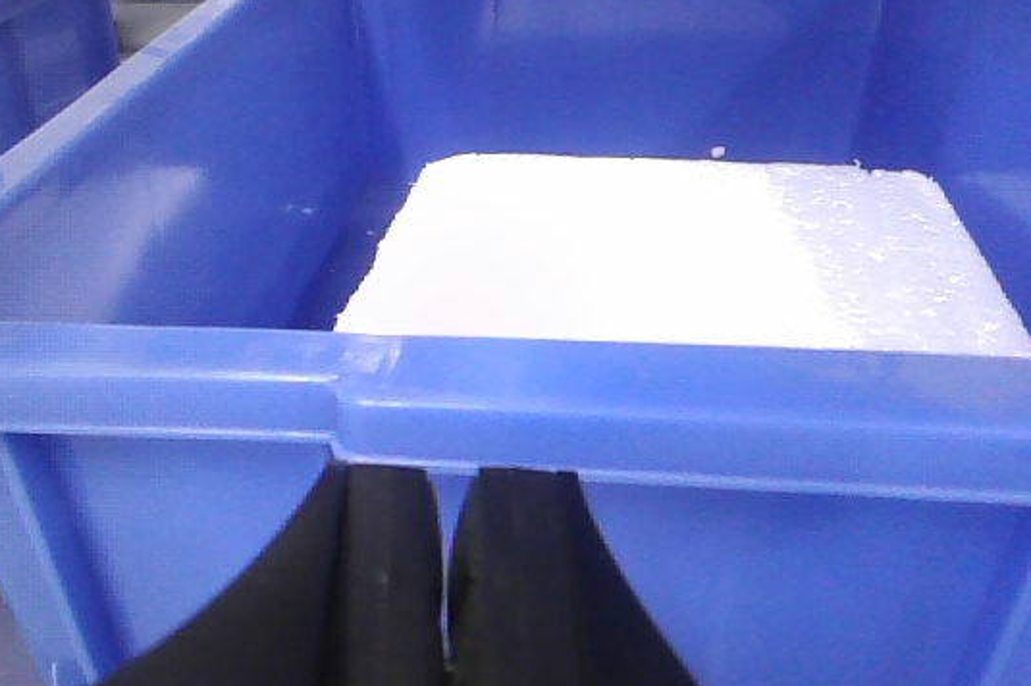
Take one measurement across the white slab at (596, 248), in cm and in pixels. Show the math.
Real span ~ 27.2 cm
Endpoints: (379, 241), (988, 263)
Span in the image = sqrt((988 - 379)**2 + (263 - 241)**2) = 609 px
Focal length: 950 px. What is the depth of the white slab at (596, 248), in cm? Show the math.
Depth = focal length * real span / span in the image = 950 * 27.2 / 609 = 42.4 cm
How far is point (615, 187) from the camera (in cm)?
51.3
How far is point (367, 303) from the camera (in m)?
0.422
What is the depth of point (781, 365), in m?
0.160
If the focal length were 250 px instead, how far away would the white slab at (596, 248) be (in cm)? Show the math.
Depth = focal length * real span / span in the image = 250 * 27.2 / 609 = 11.2 cm
